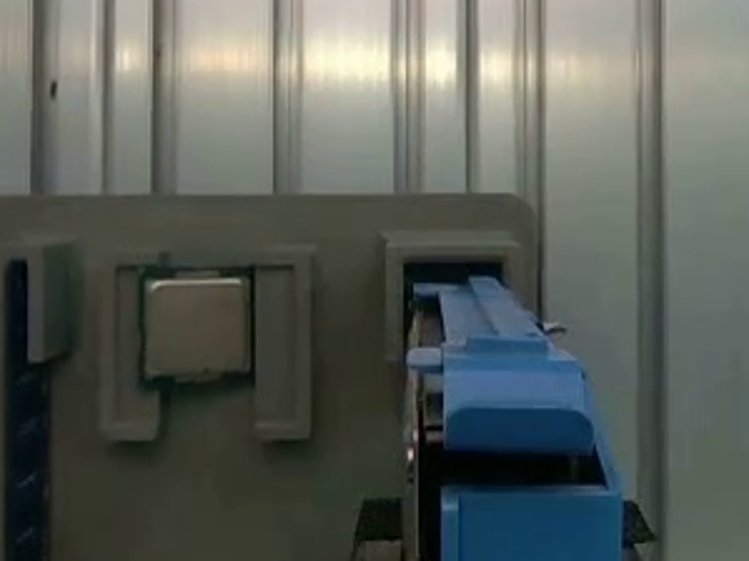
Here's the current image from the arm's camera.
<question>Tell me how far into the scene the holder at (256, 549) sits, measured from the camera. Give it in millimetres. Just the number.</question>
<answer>314</answer>
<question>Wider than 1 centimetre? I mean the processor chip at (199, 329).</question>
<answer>Yes</answer>
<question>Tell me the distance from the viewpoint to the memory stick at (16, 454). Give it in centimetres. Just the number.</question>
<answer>29.4</answer>
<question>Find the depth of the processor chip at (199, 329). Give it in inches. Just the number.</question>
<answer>12.1</answer>
